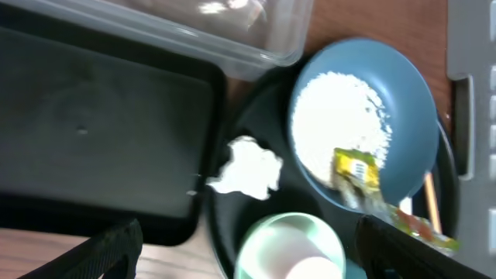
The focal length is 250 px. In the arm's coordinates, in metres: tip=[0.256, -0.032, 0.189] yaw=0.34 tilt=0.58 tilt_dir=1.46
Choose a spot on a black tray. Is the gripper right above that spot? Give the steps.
Black tray: pixel (112, 101)
Spot straight below the gripper: (200, 180)
Error right in the image ~ -0.095 m
Error up in the image ~ 0.083 m
Image right, in the arm's axes = (cos(yaw), sin(yaw)) = (cos(0.34), sin(0.34)) = (0.943, 0.333)
Image up, in the arm's axes = (-sin(yaw), cos(yaw)) = (-0.333, 0.943)
Move = error right * image right + error up * image up = -0.095 * (0.943, 0.333) + 0.083 * (-0.333, 0.943) = (-0.117, 0.047) m
Target = tip + move = (0.256, -0.032) + (-0.117, 0.047) = (0.139, 0.015) m
Length of the move = sqrt((-0.117)**2 + 0.047**2) = 0.126 m
Lined up (within 0.02 m)? 0.126 >= 0.02, so no
